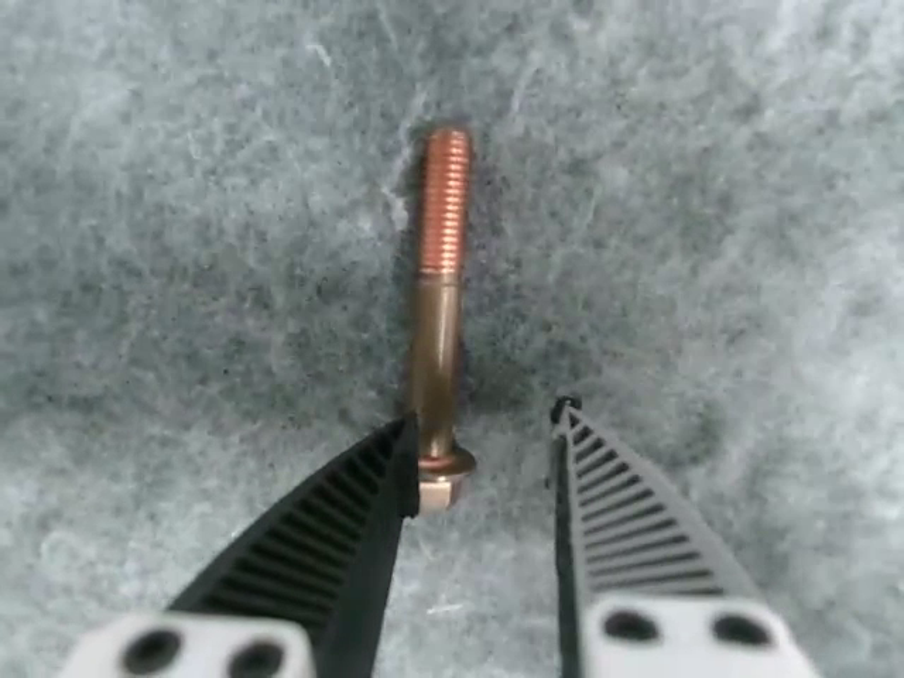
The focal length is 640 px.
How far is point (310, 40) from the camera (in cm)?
11.9
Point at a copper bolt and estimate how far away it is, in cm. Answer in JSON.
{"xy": [438, 311], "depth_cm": 12.3}
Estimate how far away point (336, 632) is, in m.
0.081
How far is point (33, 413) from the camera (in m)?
0.133
